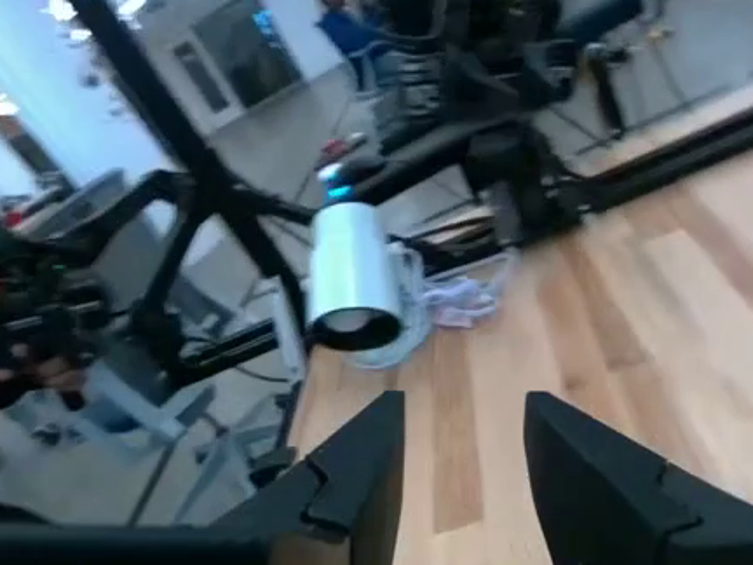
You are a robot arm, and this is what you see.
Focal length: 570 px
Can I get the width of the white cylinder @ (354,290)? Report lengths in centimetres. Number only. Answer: 9.5
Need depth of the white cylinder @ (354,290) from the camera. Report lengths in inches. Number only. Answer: 24.2
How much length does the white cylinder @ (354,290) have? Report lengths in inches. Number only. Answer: 6.8
